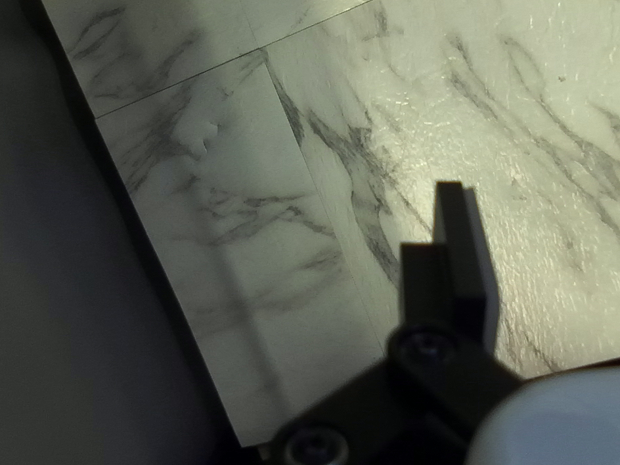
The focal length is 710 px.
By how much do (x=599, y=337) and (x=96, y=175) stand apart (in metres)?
0.42

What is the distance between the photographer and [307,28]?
1.684 feet

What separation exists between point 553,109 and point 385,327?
0.696ft

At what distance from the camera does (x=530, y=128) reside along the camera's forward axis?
48.3 cm

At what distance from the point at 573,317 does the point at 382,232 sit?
15.5cm

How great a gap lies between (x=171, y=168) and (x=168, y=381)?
0.589ft

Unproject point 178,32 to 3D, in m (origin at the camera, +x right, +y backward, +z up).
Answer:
(-0.099, -0.546, 0.152)

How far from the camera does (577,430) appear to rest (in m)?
0.07

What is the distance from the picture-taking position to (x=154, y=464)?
1.871 ft

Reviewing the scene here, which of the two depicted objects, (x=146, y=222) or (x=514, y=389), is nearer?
(x=514, y=389)

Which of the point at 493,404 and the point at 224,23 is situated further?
the point at 224,23

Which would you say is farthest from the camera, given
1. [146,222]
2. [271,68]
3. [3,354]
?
[146,222]

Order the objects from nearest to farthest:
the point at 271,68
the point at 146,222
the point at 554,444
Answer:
the point at 554,444 → the point at 271,68 → the point at 146,222

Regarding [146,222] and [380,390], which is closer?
[380,390]

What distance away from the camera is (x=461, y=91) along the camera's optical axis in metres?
0.49

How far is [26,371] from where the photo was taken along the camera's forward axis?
496mm

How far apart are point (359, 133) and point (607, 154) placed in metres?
0.18

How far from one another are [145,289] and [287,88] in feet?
0.71

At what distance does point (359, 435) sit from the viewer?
0.312 feet

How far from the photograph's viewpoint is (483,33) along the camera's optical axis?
0.47 metres

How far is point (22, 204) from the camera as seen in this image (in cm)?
53.7

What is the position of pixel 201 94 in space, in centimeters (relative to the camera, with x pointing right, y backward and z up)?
(-8.3, -55.5, 10.7)

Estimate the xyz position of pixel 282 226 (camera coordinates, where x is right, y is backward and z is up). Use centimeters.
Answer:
(-2.1, -56.5, 0.5)
